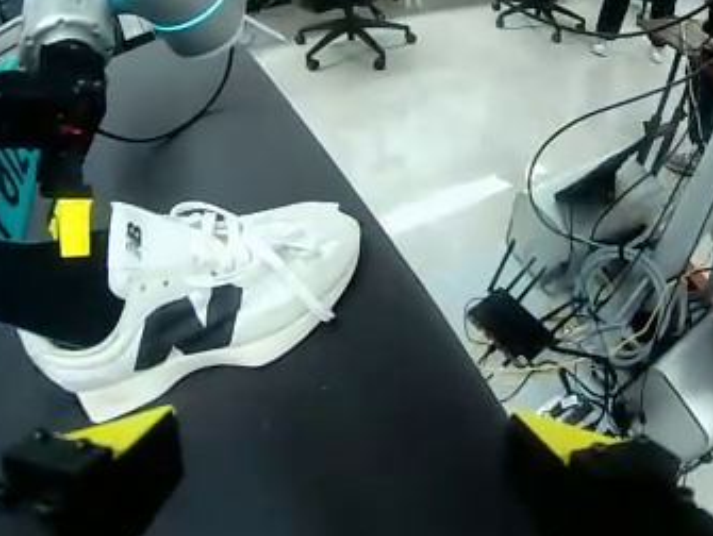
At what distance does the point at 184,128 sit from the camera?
0.576 metres

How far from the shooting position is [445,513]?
269 mm

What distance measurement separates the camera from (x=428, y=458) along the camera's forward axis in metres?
0.295

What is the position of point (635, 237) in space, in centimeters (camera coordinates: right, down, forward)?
(74.6, -7.9, 103.1)

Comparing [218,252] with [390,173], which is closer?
[218,252]

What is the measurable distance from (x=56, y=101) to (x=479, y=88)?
6.763 feet

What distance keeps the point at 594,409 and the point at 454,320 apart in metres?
0.417

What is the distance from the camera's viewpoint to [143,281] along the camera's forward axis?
26.9 centimetres

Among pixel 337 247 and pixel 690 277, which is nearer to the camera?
pixel 337 247

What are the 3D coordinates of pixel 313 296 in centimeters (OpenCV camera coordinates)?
(-3.2, 2.2, 33.6)

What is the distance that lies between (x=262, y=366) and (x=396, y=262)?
150 millimetres

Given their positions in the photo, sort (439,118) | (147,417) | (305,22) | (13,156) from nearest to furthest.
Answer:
(147,417)
(13,156)
(439,118)
(305,22)

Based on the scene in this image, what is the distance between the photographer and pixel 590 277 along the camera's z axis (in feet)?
3.215

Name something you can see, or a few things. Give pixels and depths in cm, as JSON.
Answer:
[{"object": "shoe", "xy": [209, 303], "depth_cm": 30.7}]

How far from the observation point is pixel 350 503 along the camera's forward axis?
27.8 centimetres

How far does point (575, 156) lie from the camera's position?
1.646 metres

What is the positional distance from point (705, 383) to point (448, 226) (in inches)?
36.92

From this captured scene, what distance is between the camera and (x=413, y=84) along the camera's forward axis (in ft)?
6.662
